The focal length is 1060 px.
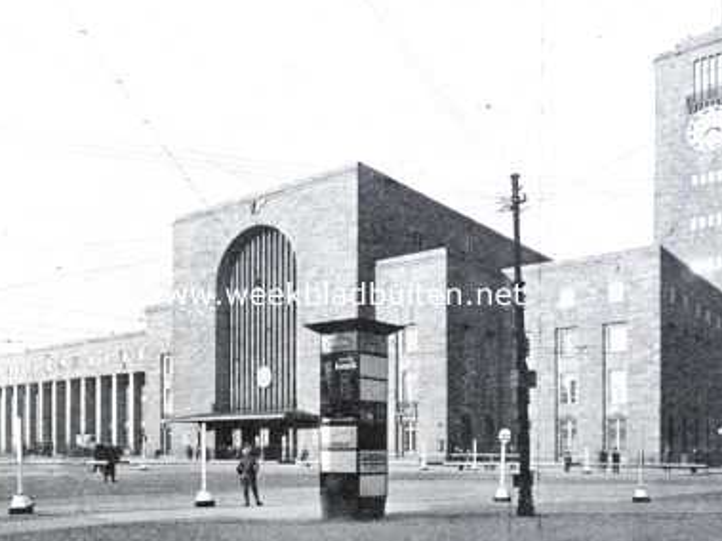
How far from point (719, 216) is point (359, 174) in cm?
2550

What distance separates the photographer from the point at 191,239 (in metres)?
70.2

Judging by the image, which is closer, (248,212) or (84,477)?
(84,477)

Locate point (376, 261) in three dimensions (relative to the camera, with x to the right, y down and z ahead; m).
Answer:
(0.86, -0.48, 60.20)

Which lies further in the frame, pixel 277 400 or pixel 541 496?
pixel 277 400

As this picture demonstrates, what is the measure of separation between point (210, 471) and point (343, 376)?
96.6ft

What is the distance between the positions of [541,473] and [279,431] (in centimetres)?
2117

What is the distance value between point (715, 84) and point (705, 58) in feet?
6.70

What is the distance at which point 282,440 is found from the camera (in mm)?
61716

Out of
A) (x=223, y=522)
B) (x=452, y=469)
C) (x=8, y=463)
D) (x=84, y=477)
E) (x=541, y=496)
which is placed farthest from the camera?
(x=8, y=463)

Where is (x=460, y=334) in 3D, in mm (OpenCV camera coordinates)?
(5298, 3420, 57009)

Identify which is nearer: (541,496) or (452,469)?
(541,496)

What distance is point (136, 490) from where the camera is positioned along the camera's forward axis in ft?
89.5

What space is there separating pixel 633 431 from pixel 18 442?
4052 cm

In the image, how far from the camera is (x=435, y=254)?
2229 inches

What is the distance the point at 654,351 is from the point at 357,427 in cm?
3833

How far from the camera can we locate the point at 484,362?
59.5m

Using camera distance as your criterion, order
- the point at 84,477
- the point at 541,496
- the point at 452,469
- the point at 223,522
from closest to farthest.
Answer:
the point at 223,522
the point at 541,496
the point at 84,477
the point at 452,469

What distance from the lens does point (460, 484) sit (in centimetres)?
3150

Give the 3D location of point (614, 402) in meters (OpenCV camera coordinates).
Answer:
(13.06, 6.83, 55.09)

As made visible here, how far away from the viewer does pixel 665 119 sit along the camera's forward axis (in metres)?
72.9

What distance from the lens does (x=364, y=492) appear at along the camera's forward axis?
17275 millimetres

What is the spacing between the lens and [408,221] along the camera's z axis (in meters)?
64.0
